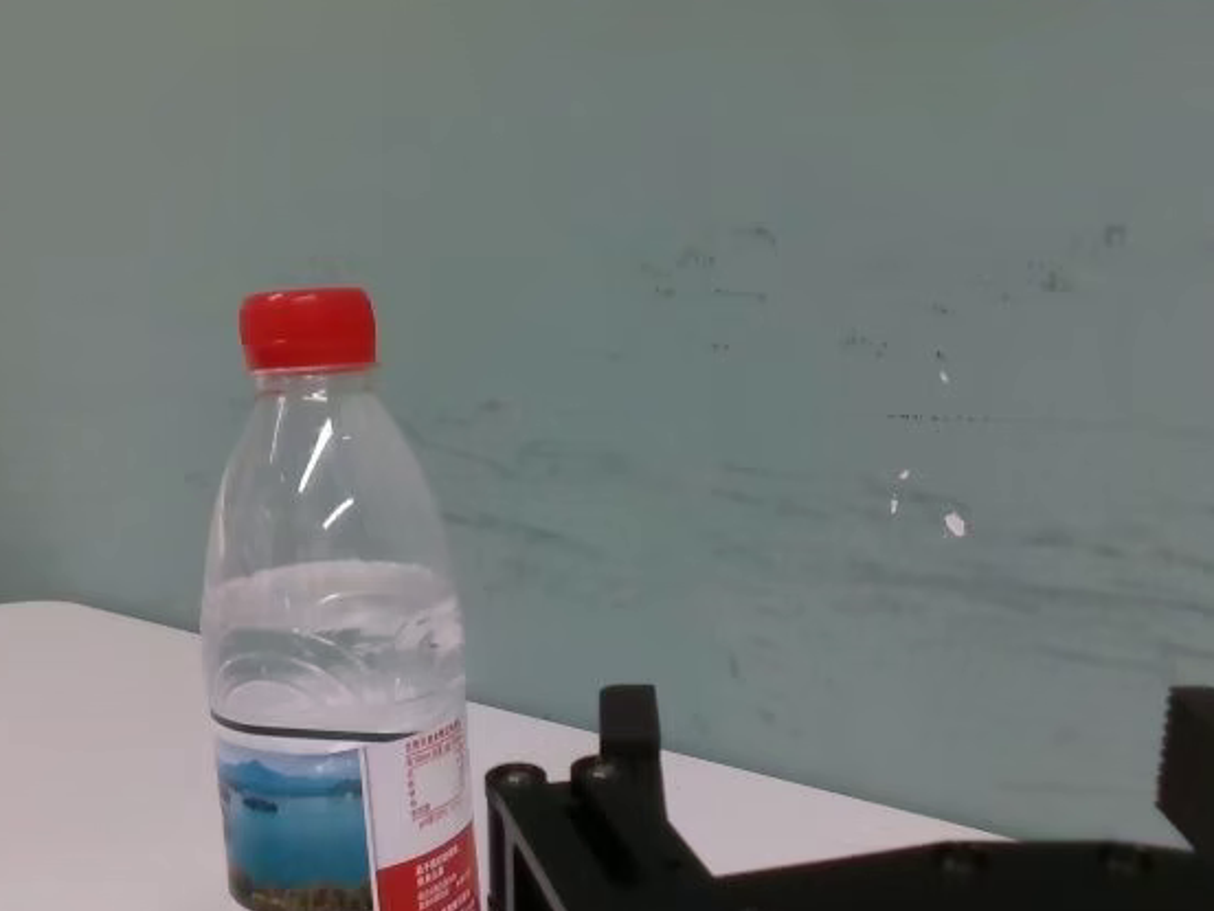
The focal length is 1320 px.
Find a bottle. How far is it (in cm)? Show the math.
Pixel: (330, 613)
Endpoints: (206, 671), (462, 654)
Size in the image = sqrt((462 - 206)^2 + (671 - 654)^2) = 257 px
Physical size: about 6.1 cm
Depth = focal length * physical size / size in the image = 1320 * 6.1 / 257 = 31.3 cm
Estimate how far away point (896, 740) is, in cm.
55.8
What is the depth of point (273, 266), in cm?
76.4
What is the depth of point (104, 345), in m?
0.894
